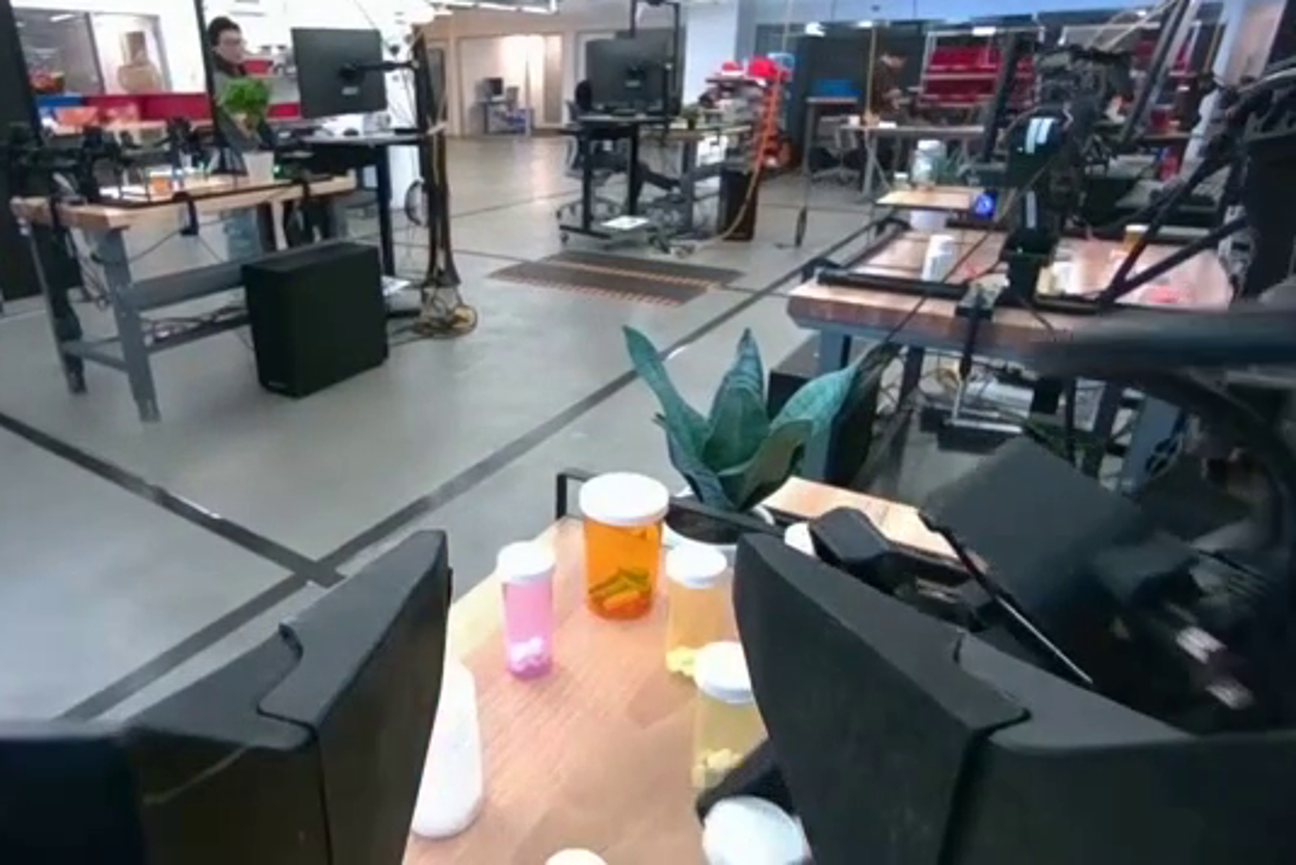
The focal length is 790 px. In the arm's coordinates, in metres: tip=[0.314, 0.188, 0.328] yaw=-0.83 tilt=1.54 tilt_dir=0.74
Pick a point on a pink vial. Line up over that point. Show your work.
Pink vial: pixel (526, 560)
Where the gripper would land: below the image
Offset right in the image ≈ -0.018 m
Offset up in the image ≈ 0.218 m
Image right, in the arm's axes = (cos(yaw), sin(yaw)) = (cos(-0.83), sin(-0.83)) = (0.675, -0.738)
Image up, in the arm's axes = (-sin(yaw), cos(yaw)) = (0.738, 0.675)
Move = offset right · image right + offset up · image up = -0.018 · (0.675, -0.738) + 0.218 · (0.738, 0.675) = (0.149, 0.160) m
New position = tip + move = (0.314, 0.188) + (0.149, 0.160) = (0.463, 0.348) m
Distance to move = √(0.149² + 0.160²) = 0.219 m
Lined up already (within 0.02 m)? 0.219 ≥ 0.02, so no
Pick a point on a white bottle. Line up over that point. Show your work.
White bottle: pixel (446, 808)
Where the gripper would land: below the image
Offset right in the image ≈ -0.048 m
Offset up in the image ≈ 0.131 m
Image right, in the arm's axes = (cos(yaw), sin(yaw)) = (cos(-0.83), sin(-0.83)) = (0.675, -0.738)
Image up, in the arm's axes = (-sin(yaw), cos(yaw)) = (0.738, 0.675)
Move = offset right · image right + offset up · image up = -0.048 · (0.675, -0.738) + 0.131 · (0.738, 0.675) = (0.064, 0.124) m
New position = tip + move = (0.314, 0.188) + (0.064, 0.124) = (0.378, 0.312) m
Distance to move = √(0.064² + 0.124²) = 0.140 m
Lined up already (within 0.02 m)? 0.140 ≥ 0.02, so no
